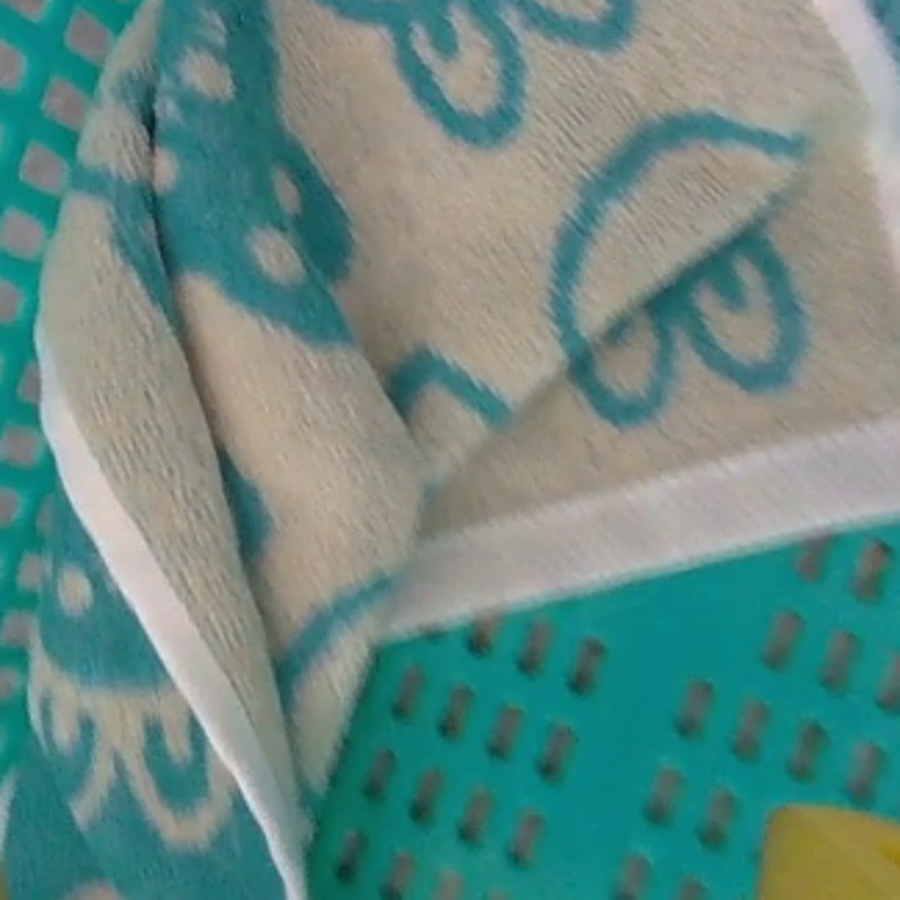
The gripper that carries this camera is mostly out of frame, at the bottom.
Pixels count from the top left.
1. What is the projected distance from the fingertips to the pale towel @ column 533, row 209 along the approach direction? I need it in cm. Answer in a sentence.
Along where the gripper points, the separation between its tips and the pale towel @ column 533, row 209 is 9.2 cm.
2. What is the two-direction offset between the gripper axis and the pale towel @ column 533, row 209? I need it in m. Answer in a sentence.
To center the pale towel @ column 533, row 209 on the tool axis, the gripper moves 0.024 m right and 0.037 m up.
